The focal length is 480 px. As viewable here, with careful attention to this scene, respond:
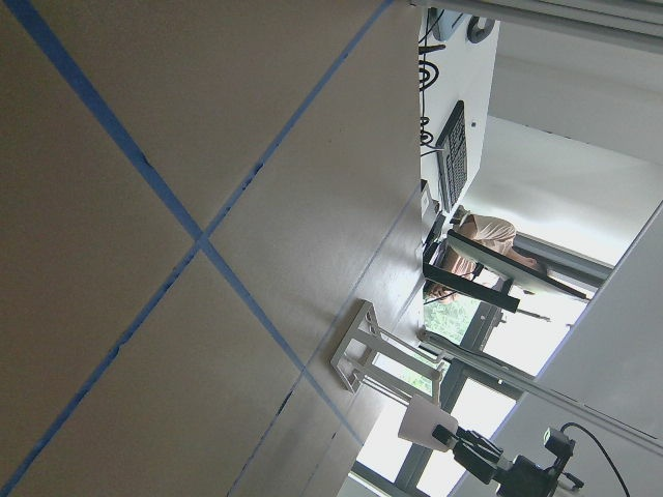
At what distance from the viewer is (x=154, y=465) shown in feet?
1.552

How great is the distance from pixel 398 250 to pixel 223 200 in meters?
0.566

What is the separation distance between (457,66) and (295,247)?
2.628 ft

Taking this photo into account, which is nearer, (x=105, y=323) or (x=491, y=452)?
(x=105, y=323)

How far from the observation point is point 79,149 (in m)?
0.275

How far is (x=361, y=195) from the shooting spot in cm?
66.1

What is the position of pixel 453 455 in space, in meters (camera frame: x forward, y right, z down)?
(0.753, 0.190, 0.319)

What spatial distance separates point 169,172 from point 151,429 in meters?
0.249

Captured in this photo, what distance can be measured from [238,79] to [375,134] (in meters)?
0.289

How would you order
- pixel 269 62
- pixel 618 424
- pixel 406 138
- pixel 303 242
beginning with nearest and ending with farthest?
pixel 269 62, pixel 303 242, pixel 406 138, pixel 618 424

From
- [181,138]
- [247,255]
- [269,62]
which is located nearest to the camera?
[181,138]

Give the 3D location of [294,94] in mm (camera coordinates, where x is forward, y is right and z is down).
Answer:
(435, -34, -142)

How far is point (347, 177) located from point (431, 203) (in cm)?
61.2

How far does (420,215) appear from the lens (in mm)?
974

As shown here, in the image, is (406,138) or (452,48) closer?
(406,138)

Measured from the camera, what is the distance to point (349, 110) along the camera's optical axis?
537 millimetres

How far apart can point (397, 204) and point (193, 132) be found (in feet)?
1.678

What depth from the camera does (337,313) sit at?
76.8 centimetres

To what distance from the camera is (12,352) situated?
288 mm

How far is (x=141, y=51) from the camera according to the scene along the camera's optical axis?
285mm

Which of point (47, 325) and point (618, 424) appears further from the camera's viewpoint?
point (618, 424)

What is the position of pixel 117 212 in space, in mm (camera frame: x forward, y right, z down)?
(315, -140, -25)

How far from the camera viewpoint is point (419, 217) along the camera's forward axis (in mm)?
970
